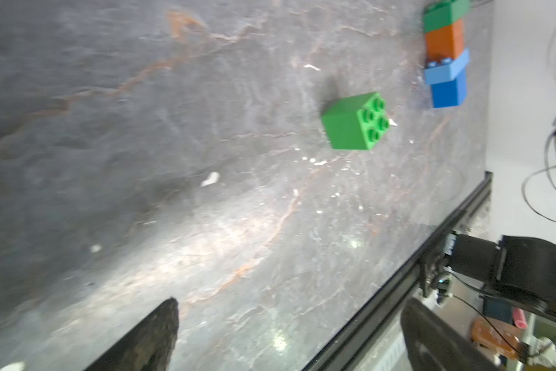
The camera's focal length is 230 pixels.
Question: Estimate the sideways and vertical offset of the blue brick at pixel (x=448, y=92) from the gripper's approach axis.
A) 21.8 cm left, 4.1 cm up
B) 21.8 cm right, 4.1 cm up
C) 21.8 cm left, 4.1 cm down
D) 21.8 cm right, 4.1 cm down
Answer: B

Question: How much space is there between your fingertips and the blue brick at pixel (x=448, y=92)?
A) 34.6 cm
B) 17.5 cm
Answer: A

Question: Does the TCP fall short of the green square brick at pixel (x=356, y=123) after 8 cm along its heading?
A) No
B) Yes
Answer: B

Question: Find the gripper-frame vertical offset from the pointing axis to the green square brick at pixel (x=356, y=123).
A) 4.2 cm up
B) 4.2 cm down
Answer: A

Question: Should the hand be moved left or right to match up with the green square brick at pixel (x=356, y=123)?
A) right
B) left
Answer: A

